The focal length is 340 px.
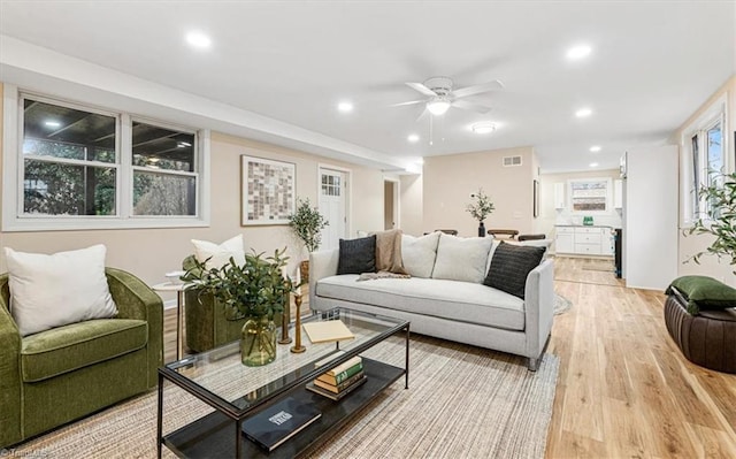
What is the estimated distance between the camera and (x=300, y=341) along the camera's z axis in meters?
1.88

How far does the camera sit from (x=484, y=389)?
2.23 m

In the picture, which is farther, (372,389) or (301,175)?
(301,175)

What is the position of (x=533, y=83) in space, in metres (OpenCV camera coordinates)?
(1.70, -1.51, 3.49)

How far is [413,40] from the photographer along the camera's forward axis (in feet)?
8.76

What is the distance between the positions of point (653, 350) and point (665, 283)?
2.98 meters

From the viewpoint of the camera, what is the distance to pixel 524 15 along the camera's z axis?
2.32m

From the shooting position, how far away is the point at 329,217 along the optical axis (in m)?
6.83

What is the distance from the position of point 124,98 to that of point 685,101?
624cm

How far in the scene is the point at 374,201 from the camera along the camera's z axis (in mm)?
8078

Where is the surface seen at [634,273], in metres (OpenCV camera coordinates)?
(4.14, 0.68, 5.27)

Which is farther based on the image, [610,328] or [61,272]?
[610,328]

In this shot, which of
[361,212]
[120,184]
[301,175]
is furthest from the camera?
[361,212]

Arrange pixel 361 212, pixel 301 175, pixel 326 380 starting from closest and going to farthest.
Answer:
pixel 326 380, pixel 301 175, pixel 361 212

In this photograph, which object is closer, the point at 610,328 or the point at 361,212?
the point at 610,328

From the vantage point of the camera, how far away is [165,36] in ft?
8.55

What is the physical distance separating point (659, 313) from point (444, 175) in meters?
4.56

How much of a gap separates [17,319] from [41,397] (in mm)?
530

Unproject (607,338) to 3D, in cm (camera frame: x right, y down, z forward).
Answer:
(223, 102, 316)

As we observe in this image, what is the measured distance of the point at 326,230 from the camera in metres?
6.76

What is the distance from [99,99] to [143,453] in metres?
3.38

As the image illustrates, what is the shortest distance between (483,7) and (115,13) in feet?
8.19

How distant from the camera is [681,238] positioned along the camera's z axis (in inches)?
192
